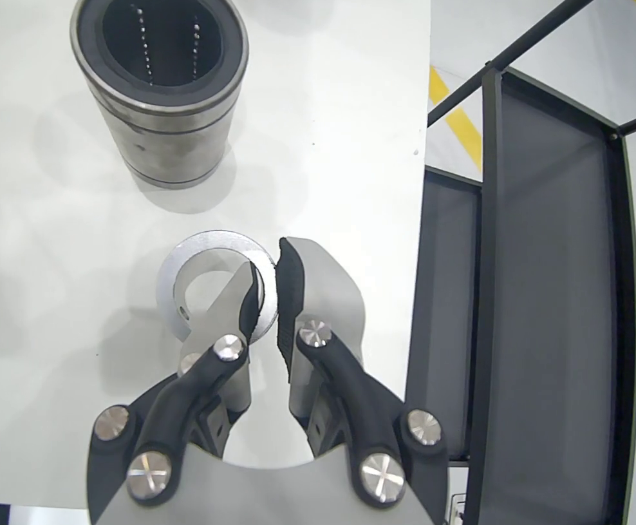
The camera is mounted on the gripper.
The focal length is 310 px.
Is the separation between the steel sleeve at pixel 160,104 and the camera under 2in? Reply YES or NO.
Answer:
NO
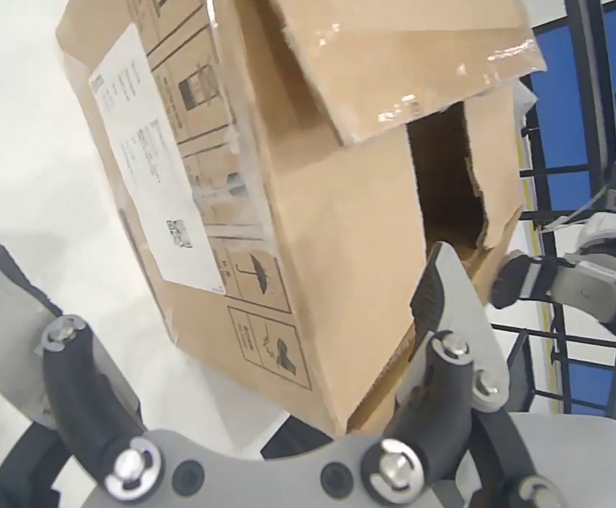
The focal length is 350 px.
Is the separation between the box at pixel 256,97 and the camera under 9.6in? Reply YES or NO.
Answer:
YES
